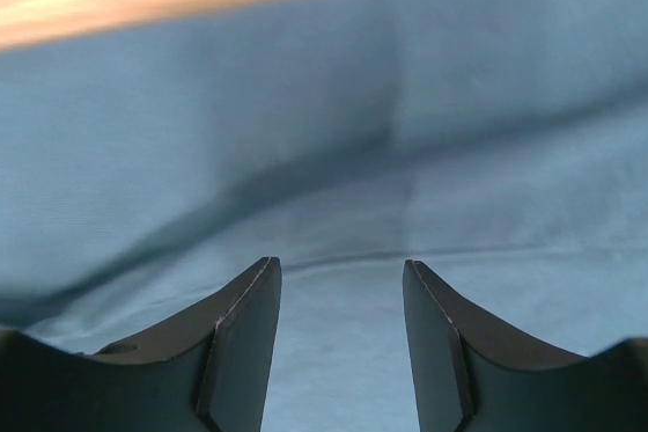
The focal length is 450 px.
(1) Robot, how far are your fingertips from the cloth located at (358,114)? Tell me briefly.
Solution: About 2.1 in.
